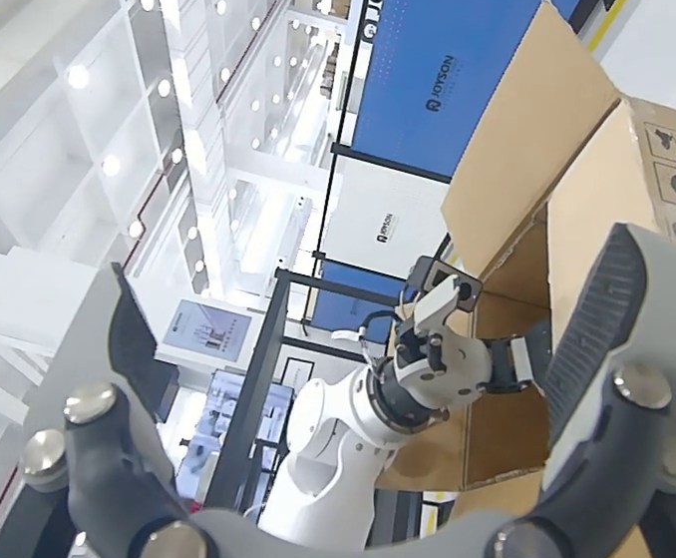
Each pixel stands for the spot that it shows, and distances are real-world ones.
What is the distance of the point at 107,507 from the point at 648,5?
227.1 cm

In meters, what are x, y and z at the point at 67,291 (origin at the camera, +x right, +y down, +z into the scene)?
(-2.111, 0.127, 3.919)

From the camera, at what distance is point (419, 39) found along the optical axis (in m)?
2.434

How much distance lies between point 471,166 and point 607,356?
0.480 m

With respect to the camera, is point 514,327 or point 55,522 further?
point 514,327

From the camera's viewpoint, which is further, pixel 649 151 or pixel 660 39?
pixel 660 39

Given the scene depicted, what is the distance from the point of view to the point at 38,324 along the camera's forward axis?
3817 millimetres

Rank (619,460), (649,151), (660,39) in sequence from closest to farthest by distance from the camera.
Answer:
(619,460), (649,151), (660,39)

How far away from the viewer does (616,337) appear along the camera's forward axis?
0.076 m

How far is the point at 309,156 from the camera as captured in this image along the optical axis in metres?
6.395

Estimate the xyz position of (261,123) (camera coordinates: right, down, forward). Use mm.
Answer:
(-1108, -2059, 6582)

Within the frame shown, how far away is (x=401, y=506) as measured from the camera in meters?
0.910

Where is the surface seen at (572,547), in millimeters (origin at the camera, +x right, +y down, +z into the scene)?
(28, 32, 59)

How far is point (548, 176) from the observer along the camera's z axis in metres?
0.403

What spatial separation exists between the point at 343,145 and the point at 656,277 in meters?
3.237

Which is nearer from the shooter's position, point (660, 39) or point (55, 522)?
point (55, 522)

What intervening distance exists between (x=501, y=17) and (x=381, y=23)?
632 millimetres

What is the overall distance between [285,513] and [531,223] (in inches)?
13.66

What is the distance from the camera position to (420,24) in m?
2.369

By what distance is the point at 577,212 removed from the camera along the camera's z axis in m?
0.335

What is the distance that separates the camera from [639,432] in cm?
6.6

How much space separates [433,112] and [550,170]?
8.448 feet

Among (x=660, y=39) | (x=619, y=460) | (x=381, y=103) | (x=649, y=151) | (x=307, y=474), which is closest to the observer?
(x=619, y=460)
